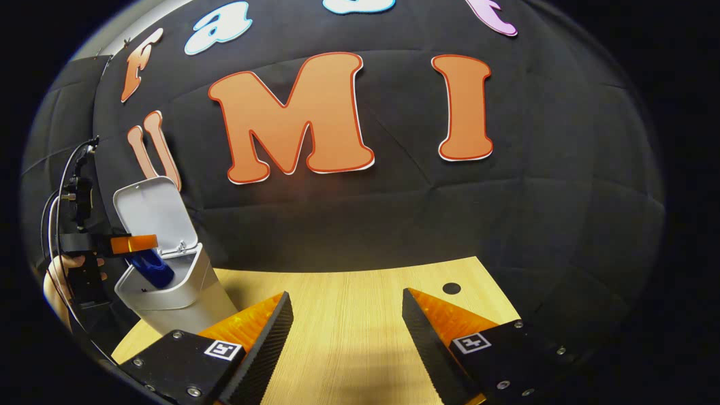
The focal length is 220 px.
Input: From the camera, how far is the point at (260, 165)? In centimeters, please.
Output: I'd estimate 45.4 cm.
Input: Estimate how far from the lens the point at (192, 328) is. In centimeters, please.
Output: The camera is 25.3 cm from the point at (192, 328).
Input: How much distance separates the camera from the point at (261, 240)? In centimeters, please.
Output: 56.1 cm, roughly.
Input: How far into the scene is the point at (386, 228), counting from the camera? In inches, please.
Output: It's roughly 21.4 in from the lens.
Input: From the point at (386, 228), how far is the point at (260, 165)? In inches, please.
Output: That's roughly 13.8 in.
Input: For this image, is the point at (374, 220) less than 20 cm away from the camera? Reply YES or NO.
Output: NO
